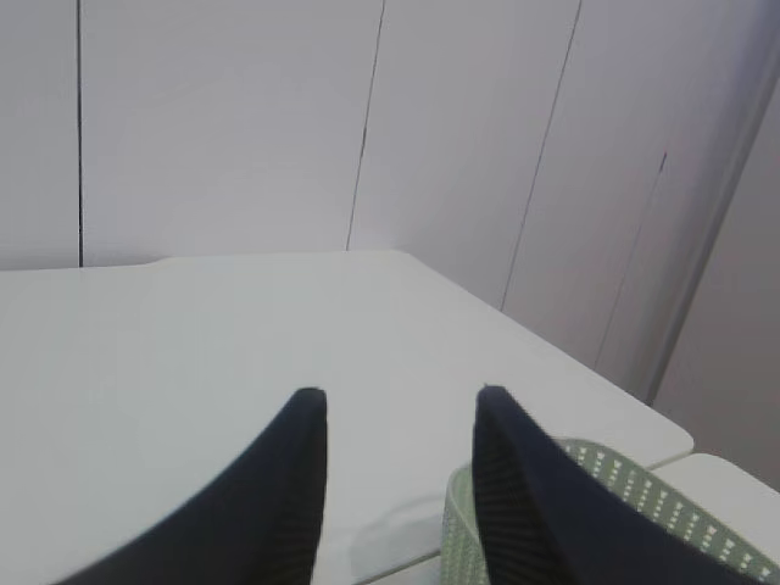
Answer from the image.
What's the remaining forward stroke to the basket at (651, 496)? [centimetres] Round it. 22 cm
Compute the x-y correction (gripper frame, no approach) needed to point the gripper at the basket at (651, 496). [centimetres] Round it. right by 17 cm, down by 21 cm
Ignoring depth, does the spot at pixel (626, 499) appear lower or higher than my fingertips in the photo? lower
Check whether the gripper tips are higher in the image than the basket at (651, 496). yes
